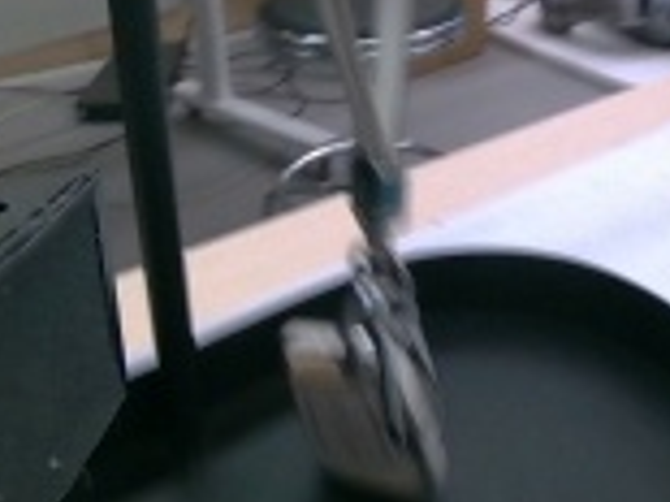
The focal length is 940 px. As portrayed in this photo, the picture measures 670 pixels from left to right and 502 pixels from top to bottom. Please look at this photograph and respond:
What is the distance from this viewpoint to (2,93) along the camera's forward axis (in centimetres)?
236.4

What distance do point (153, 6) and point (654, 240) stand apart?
0.26 m

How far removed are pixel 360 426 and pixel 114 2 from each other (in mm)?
134

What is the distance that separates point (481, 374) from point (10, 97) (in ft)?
7.19

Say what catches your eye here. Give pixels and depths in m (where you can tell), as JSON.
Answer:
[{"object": "light tag", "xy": [365, 404], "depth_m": 0.271}, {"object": "strap", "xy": [352, 2]}]

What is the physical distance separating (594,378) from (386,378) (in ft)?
0.33

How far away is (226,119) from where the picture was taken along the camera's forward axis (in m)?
2.07

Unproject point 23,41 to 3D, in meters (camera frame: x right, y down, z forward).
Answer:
(-0.562, -0.388, 1.776)

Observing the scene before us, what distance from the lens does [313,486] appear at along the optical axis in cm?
29.8

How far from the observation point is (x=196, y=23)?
1.98 meters

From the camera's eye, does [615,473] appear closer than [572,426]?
Yes

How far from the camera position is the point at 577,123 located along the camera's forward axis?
567 millimetres

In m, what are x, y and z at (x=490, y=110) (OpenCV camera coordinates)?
(0.361, -0.324, 2.115)

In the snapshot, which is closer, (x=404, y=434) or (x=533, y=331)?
(x=404, y=434)

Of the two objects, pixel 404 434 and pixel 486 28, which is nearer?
pixel 404 434

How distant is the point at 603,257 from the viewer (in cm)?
39.9

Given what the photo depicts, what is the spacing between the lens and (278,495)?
0.30 meters

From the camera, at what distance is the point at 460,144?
1.97 metres
